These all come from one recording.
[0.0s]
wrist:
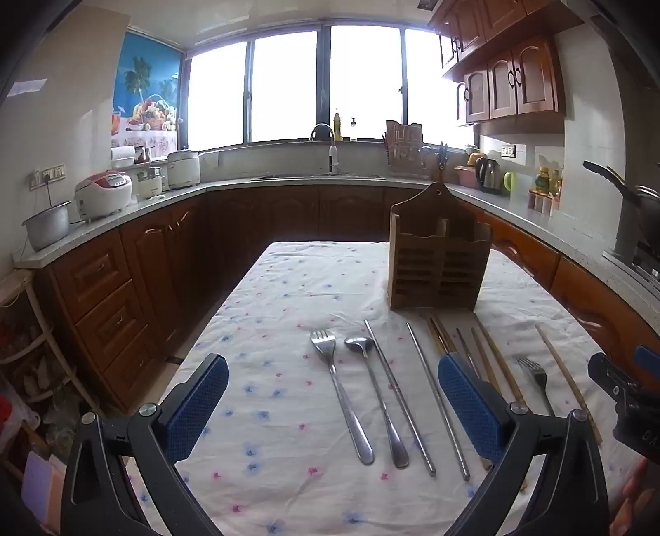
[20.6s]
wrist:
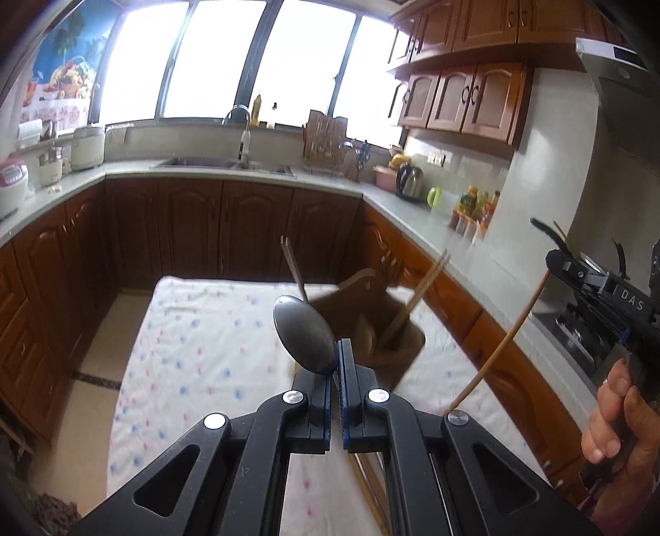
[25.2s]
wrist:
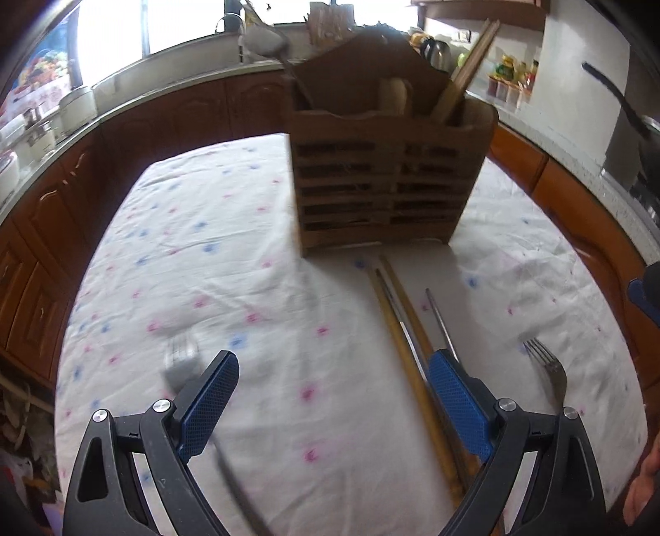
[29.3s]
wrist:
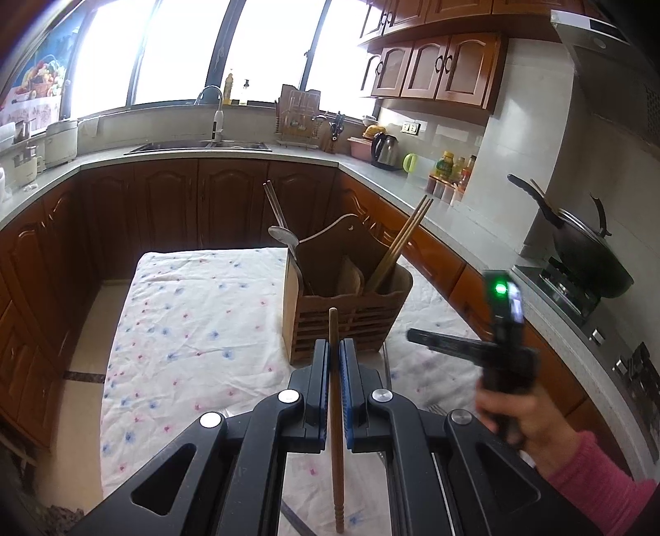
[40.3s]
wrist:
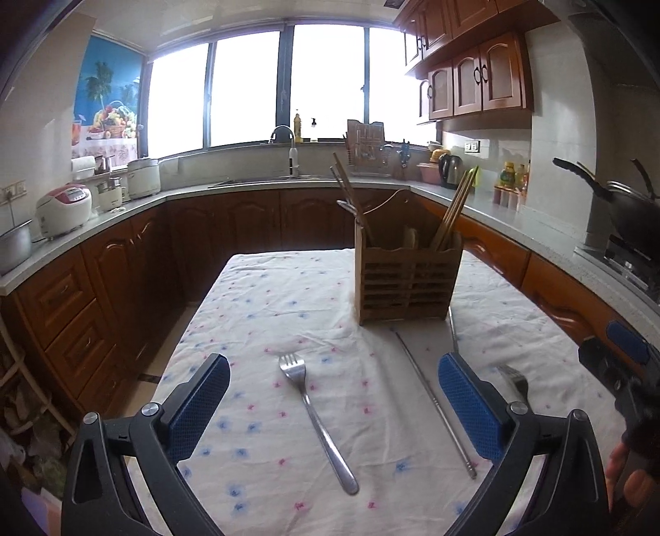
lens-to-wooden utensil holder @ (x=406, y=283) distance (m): 0.35
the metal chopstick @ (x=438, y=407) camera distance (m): 0.23
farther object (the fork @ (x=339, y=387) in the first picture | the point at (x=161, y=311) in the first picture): point at (x=161, y=311) in the first picture
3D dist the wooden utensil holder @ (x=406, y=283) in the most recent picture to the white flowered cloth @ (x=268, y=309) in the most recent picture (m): 0.21
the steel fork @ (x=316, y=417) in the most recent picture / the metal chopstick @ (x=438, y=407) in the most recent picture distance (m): 0.13
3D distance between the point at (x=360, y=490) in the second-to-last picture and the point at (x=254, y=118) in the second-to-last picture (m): 1.81
